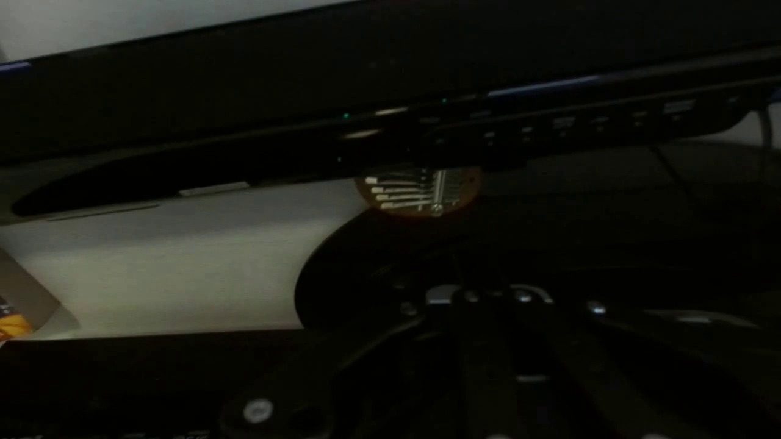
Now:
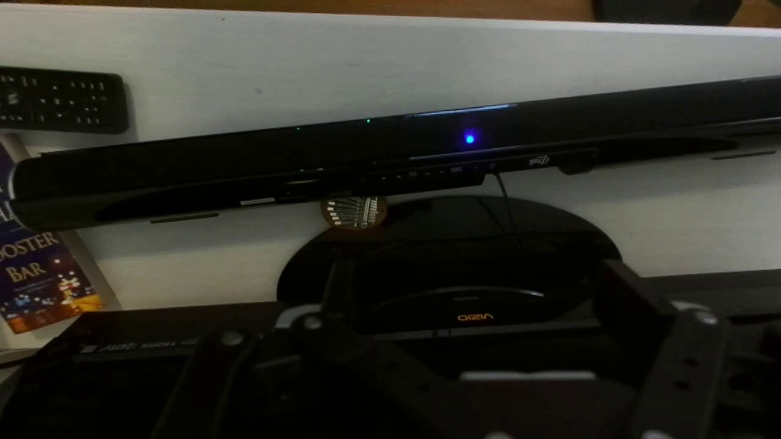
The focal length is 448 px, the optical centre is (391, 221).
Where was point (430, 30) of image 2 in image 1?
out of view
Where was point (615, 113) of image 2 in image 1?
out of view
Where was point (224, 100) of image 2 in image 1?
out of view
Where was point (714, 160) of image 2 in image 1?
out of view
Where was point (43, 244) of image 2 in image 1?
out of view
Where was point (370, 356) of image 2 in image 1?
on the gripper
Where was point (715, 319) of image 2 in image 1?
on the gripper
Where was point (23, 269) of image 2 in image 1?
out of view
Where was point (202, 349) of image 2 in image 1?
on the gripper
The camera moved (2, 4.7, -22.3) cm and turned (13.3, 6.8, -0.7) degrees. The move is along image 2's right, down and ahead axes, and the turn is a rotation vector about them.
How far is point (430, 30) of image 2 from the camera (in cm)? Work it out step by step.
In image 1: out of view, so can't triangulate
Depth ~ 43.6 cm
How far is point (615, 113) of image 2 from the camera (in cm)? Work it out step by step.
In image 1: out of view, so can't triangulate
Depth ~ 41.4 cm
